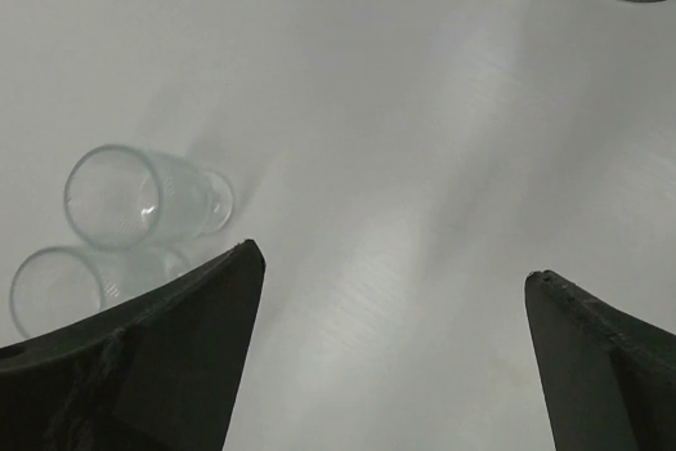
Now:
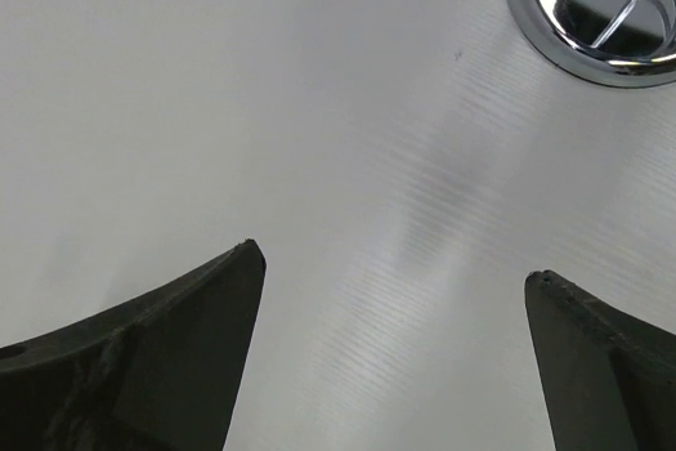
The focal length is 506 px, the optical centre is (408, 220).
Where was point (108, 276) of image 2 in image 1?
[201, 123]
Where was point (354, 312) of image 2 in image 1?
[399, 156]
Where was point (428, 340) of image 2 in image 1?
[455, 180]
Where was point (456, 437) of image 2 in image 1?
[472, 257]
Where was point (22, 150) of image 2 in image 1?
[138, 20]
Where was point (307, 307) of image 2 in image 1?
[362, 151]
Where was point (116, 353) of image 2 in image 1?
on the gripper
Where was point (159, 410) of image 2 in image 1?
on the gripper
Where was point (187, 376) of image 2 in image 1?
on the gripper
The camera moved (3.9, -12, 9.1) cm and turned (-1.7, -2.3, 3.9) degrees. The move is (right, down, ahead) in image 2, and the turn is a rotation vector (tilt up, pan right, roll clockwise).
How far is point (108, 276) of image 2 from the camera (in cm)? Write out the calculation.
In image 1: (201, 123)
Lens distortion: small
Without the rotation = (201, 123) rotated by (1.7, 2.3, -3.9) degrees = (217, 123)
Shift in y = 123 - 276 = -153 px
Pixels from centre = 123 - 220 = -97 px
Depth = (focal length * move down - pixels from centre * move ahead) / shift = (506 * (-12) - (-97) * 9.1) / (-153) = (-6072 - (-882.7)) / (-153) = -5189.3 / (-153) = 33.9 cm
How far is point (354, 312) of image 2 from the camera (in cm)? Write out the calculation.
In image 1: (399, 156)
Lens distortion: small
Without the rotation = (399, 156) rotated by (1.7, 2.3, -3.9) degrees = (414, 141)
Shift in y = 141 - 312 = -171 px
Pixels from centre = 141 - 220 = -79 px
Depth = (focal length * move down - pixels from centre * move ahead) / shift = (506 * (-12) - (-79) * 9.1) / (-171) = (-6072 - (-718.9)) / (-171) = -5353.1 / (-171) = 31.3 cm
